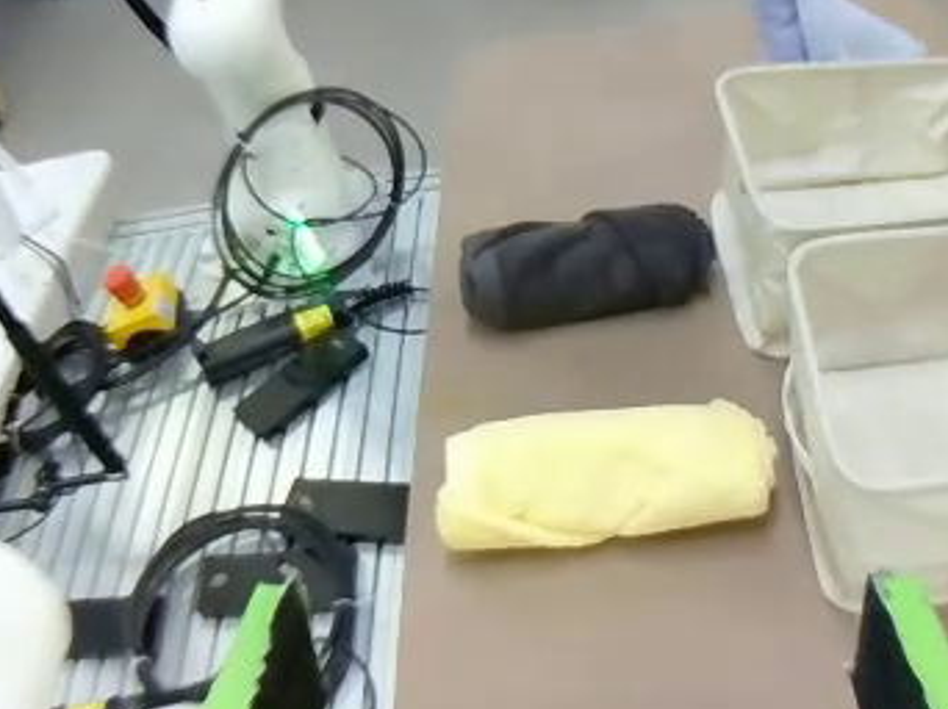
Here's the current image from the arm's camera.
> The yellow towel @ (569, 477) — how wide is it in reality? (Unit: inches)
3.3 inches
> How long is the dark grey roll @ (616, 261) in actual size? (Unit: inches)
8.2 inches
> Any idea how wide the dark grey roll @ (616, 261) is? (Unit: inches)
3.3 inches
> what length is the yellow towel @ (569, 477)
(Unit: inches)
8.6 inches
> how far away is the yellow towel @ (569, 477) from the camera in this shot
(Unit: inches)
25.9 inches
